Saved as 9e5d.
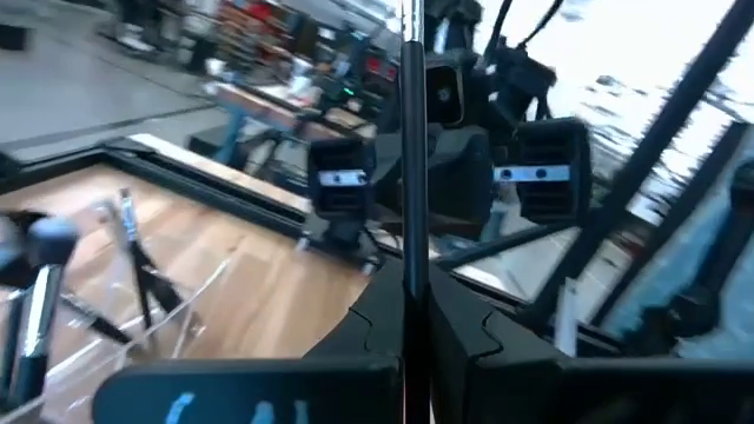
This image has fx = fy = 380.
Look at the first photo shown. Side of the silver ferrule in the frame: left.
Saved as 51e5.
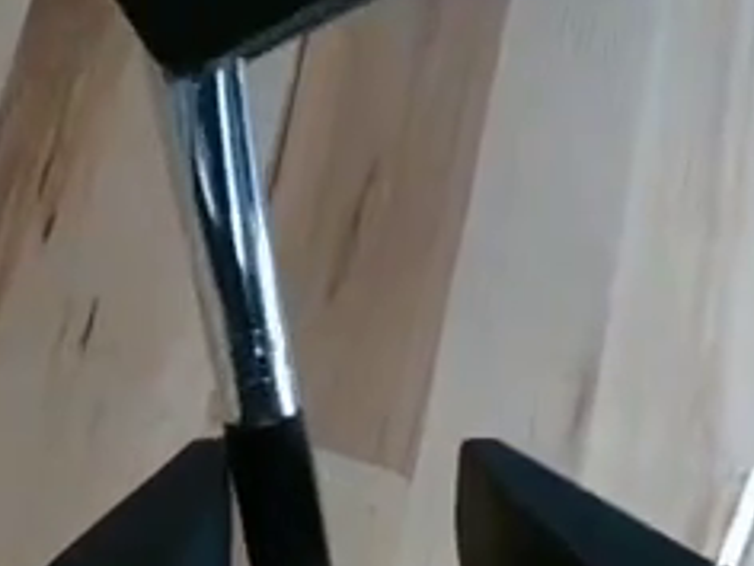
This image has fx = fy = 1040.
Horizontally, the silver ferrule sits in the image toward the left.
